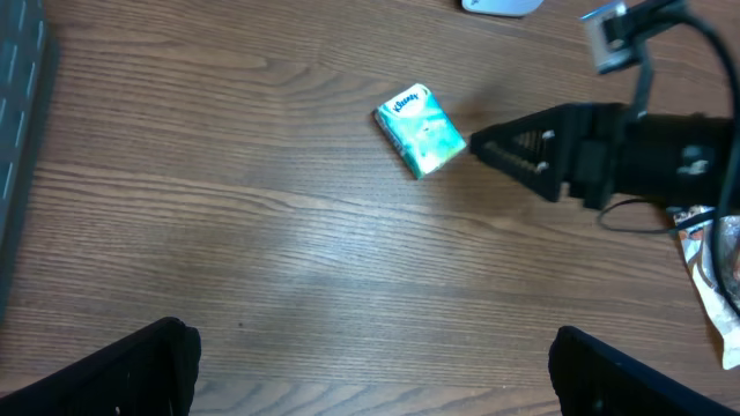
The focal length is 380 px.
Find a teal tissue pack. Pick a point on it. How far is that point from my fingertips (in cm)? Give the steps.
Where the fingertips would meet: pixel (367, 341), depth ≈ 9.5 cm
Teal tissue pack: pixel (412, 119), depth ≈ 33.7 cm
Ahead = object depth - fingertip depth = 33.7 - 9.5 = 24.2 cm
Right of the fingertips ≈ 3.7 cm
Down from the fingertips ≈ -11.4 cm
Distance = sqrt(ahead^2 + right^2 + down^2) = sqrt(24.2^2 + 3.7^2 + (-11.4)^2) = 27.0 cm
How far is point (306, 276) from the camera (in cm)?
32.7
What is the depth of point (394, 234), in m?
0.349
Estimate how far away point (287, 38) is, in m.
0.350
